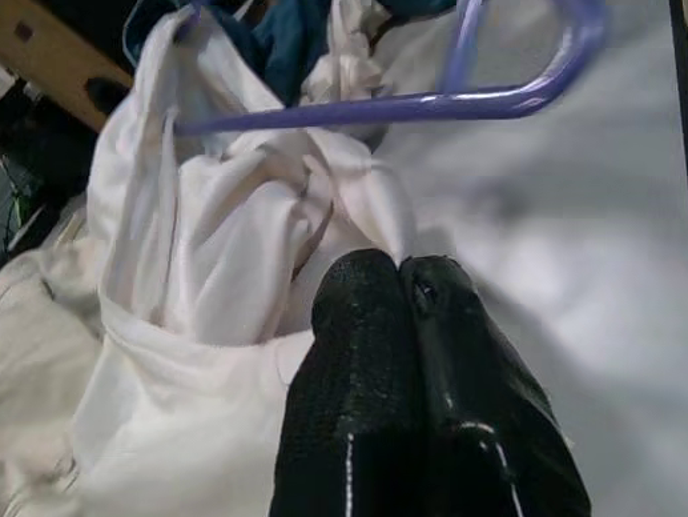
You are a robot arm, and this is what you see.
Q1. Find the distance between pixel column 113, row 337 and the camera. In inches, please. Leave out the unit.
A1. 8.0

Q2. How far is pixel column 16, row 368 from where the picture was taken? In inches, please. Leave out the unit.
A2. 13.2

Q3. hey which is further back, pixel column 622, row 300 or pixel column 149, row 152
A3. pixel column 149, row 152

